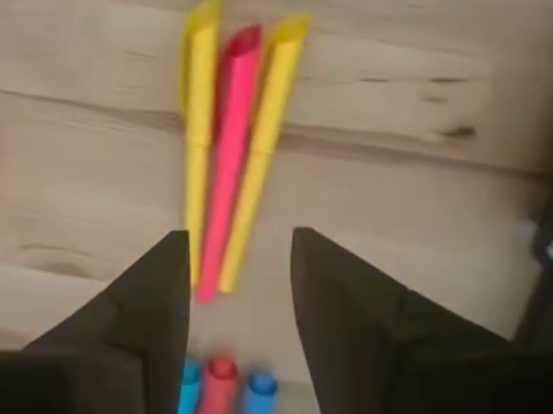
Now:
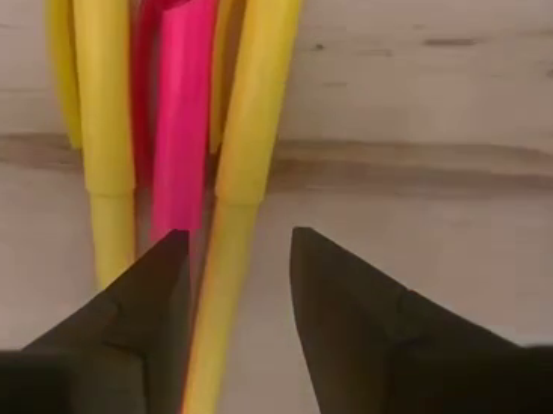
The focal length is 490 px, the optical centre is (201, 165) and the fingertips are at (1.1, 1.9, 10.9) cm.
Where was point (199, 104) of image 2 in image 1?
[246, 102]
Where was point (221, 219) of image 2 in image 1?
[252, 160]
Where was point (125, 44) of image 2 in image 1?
[213, 73]
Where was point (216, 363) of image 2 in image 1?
[241, 246]
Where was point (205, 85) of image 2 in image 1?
[249, 94]
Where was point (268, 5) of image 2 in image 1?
[283, 59]
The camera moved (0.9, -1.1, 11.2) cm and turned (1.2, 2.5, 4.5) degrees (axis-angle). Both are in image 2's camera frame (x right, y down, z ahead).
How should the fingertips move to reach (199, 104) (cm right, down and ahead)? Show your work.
In image 1: (246, 102)
Lens distortion: small
Without the rotation = (246, 102) rotated by (-1.2, -2.5, -4.5) degrees = (220, 110)
Disparity in x = 220 − 199 = 21 px
Pixels from centre = 220 − 201 = 19 px
Depth = (focal length × move right − pixels from centre × move ahead) / disparity = (490 × 0.9 − 19 × 11.2) / 21 = (441 − 212.8) / 21 = 228.2 / 21 = 10.9 cm
Right of the camera = (x − centre x) × depth / focal length = (199 − 201) × 10.9 / 490 = 0.0 cm
Down from the camera = (y − centre y) × depth / focal length = (104 − 165) × 10.9 / 490 = -1.4 cm
From the fingertips = (right, down, depth) − fingertips = (0.0, -1.4, 10.9) − (1.1, 1.9, 10.9) = (-1.1, -3.3, 0.0) cm
Between the fingers? no
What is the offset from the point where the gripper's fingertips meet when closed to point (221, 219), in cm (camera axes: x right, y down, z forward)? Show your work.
In image 1: (252, 160)
Lens distortion: small
Without the rotation = (252, 160) rotated by (-1.2, -2.5, -4.5) degrees = (230, 167)
Disparity in y = 167 − 219 = -52 px
Pixels from centre = 167 − 165 = 2 px
Depth = (focal length × move down − pixels from centre × move ahead) / disparity = (490 × (-1.1) − 2 × 11.2) / (-52) = (-539 − 22.4) / (-52) = -561.4 / (-52) = 10.8 cm
Right of the camera = (x − centre x) × depth / focal length = (221 − 201) × 10.8 / 490 = 0.4 cm
Down from the camera = (y − centre y) × depth / focal length = (219 − 165) × 10.8 / 490 = 1.2 cm
From the fingertips = (right, down, depth) − fingertips = (0.4, 1.2, 10.8) − (1.1, 1.9, 10.9) = (-0.7, -0.7, -0.1) cm
Between the fingers? yes
